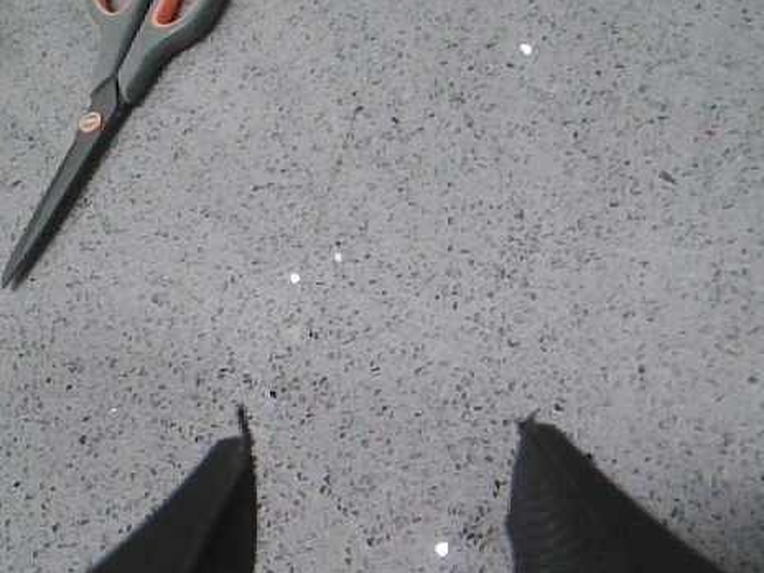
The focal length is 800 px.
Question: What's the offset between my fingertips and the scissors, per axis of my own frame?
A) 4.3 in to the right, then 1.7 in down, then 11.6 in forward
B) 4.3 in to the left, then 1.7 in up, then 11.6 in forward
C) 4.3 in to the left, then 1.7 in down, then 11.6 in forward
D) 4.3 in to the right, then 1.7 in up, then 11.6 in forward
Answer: B

